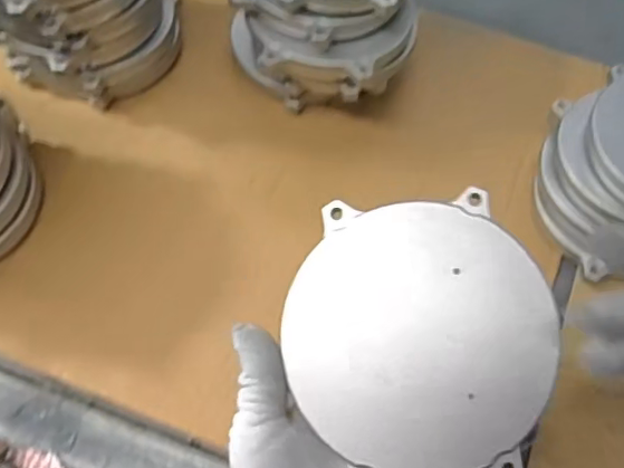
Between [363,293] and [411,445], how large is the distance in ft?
0.244

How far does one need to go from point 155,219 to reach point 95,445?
173 mm

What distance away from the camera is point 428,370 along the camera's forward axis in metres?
0.291

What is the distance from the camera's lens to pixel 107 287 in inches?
18.47

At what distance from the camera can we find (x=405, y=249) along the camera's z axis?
30.1cm

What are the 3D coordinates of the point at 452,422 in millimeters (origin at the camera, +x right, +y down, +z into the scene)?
(66, 88, 285)

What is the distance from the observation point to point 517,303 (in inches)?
11.49

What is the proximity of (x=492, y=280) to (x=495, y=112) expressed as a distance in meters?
0.295

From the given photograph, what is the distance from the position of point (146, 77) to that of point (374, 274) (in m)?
0.348

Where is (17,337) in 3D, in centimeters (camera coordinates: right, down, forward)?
(-20.0, 7.2, 45.0)

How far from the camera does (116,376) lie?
1.425ft

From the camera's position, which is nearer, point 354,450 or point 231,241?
point 354,450

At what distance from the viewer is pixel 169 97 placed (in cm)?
56.5

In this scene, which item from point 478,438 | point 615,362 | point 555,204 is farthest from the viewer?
point 555,204

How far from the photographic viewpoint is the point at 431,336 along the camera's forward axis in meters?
0.294

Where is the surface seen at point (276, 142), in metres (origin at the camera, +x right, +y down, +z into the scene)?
(-0.028, -0.075, 0.532)

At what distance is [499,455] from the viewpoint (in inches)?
11.06

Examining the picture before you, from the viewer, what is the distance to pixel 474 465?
280 mm

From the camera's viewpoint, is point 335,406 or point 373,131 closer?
point 335,406

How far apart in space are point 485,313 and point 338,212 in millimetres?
87

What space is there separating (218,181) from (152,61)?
130mm

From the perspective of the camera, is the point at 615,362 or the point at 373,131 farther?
the point at 373,131

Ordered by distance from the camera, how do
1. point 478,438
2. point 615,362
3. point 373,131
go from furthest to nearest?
point 373,131 → point 478,438 → point 615,362
